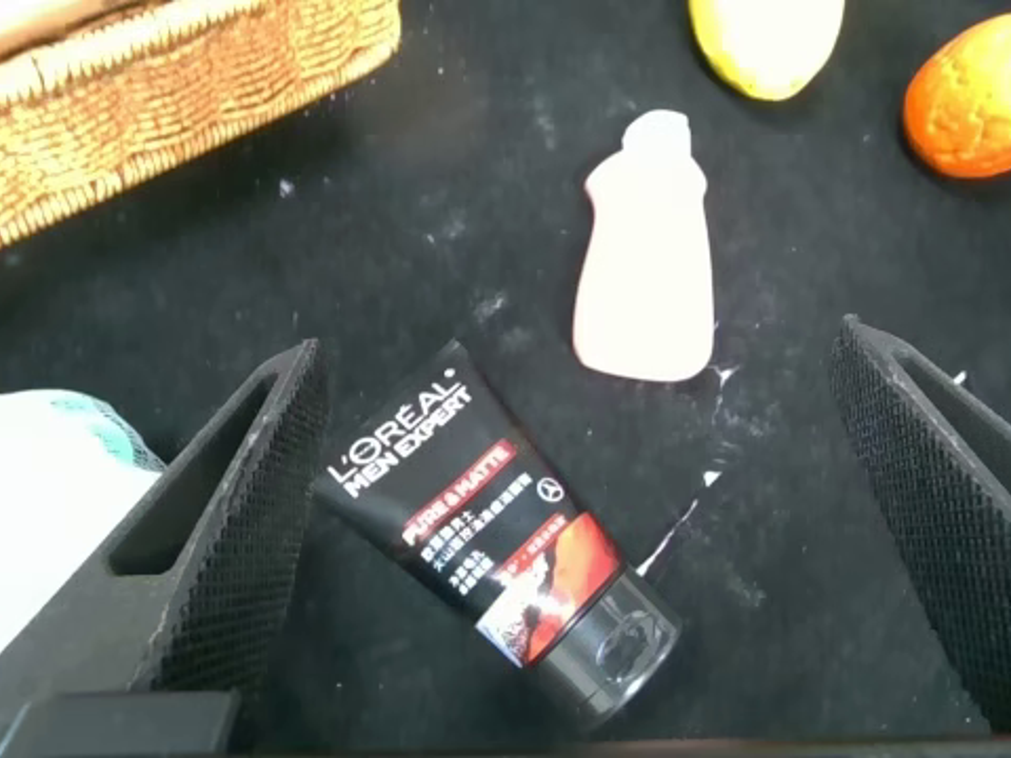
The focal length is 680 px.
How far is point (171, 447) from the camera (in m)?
0.220
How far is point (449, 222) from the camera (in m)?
0.271
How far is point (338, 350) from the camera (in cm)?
24.5
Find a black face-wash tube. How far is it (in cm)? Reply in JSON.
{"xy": [441, 485], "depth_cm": 22.2}
